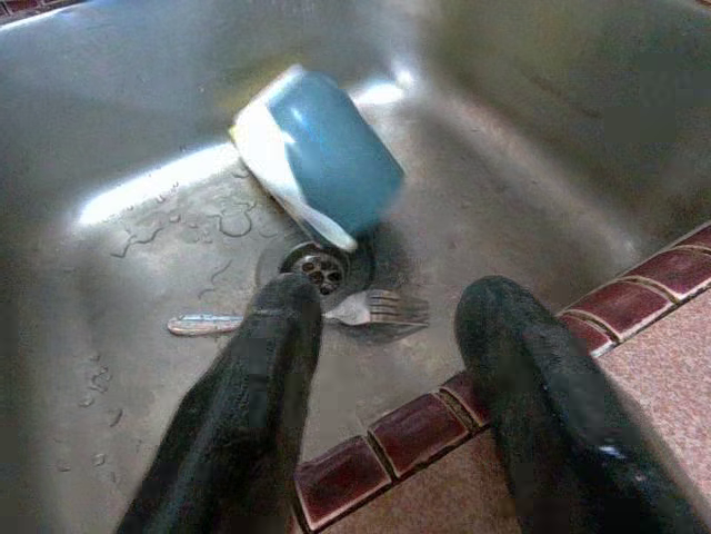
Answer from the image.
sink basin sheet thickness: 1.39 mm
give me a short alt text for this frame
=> Two dark gripper fingers reach into a metal sink holding some items near the drain.
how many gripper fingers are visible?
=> There are two gripper fingers visible.
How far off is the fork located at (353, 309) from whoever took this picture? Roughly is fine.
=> 31 centimeters
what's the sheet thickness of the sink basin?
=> The sink basin sheet is 1.39 mm thick.
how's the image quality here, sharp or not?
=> Grainy and somewhat blurry
